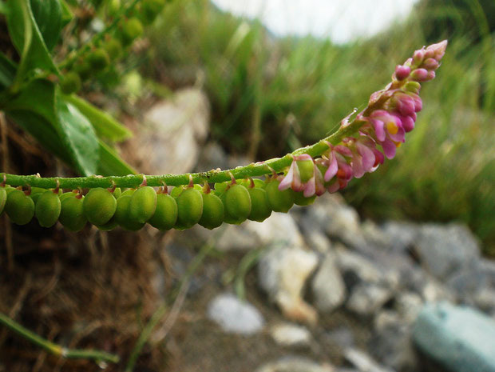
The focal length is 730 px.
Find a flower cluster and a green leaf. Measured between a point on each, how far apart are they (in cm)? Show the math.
Flower cluster: pixel (370, 133), depth ~ 8.4 cm
Green leaf: pixel (77, 136), depth ~ 10.5 cm
Difference in the image plane ~ 3.8 cm
Depth difference = 10.5 - 8.4 = 2.1 cm
Straight-line distance = sqrt(difference in the image plane**2 + depth difference**2) = sqrt(3.8**2 + 2.1**2) = 4.3 cm
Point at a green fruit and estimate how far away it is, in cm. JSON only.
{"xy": [188, 209], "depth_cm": 8.5}
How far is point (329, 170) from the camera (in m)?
0.08
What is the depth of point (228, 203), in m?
0.09
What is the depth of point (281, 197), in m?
0.09
